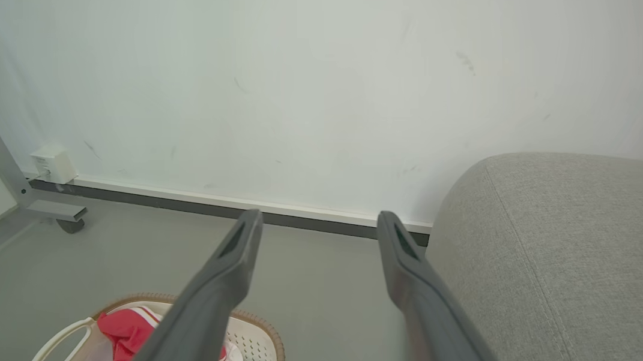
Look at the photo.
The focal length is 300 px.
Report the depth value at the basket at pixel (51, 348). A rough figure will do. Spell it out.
Three hundred forty millimetres
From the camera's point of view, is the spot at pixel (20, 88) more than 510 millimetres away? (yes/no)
Yes
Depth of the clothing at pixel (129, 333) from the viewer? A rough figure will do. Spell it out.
Three hundred seventy-nine millimetres
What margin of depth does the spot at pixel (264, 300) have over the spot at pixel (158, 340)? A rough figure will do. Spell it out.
Five hundred thirty-two millimetres
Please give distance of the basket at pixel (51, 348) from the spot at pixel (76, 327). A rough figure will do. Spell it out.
Thirty-six millimetres
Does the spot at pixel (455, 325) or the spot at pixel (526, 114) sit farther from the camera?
The spot at pixel (526, 114)
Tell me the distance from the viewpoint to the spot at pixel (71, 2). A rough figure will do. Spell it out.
Five hundred eighty-six millimetres
